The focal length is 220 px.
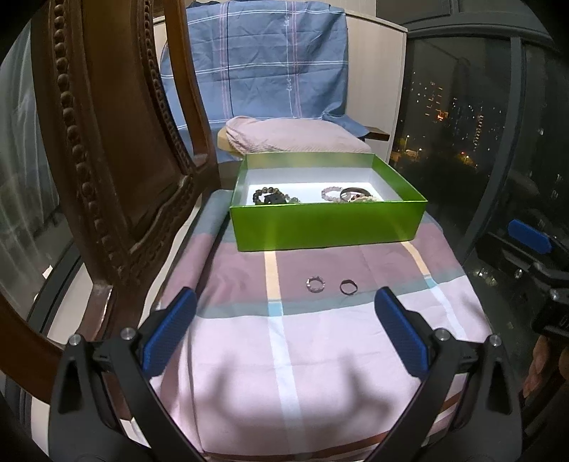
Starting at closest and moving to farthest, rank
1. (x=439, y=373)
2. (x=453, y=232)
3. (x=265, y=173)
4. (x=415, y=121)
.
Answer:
(x=439, y=373) < (x=265, y=173) < (x=453, y=232) < (x=415, y=121)

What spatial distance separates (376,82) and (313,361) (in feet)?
4.12

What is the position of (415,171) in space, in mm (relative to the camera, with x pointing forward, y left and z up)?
(1026, -723, 302)

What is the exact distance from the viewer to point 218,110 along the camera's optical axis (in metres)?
0.86

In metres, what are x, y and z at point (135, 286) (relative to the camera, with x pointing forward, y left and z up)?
(0.143, 0.121, -0.050)

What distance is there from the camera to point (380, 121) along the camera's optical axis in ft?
3.46

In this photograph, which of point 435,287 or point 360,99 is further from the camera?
point 360,99

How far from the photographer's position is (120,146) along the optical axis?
0.454 ft

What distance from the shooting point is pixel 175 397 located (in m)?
0.13

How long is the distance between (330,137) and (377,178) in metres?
0.17

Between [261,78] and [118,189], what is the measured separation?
0.98 meters

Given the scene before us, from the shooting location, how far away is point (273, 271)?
0.26m

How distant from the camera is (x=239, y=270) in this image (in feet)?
0.87

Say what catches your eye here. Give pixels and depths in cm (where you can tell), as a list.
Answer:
- beaded silver ring (315, 284)
- pink striped cloth (320, 348): 18.2 cm
- blue draped sheet (263, 60): 80.8 cm
- green box (327, 227): 27.6 cm
- dark ring (347, 286)
- pink cushion (295, 137): 48.1 cm

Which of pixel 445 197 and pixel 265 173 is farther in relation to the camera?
pixel 445 197

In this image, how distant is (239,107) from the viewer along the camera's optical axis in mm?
892

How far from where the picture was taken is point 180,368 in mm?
148

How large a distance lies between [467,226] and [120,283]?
1.04 metres
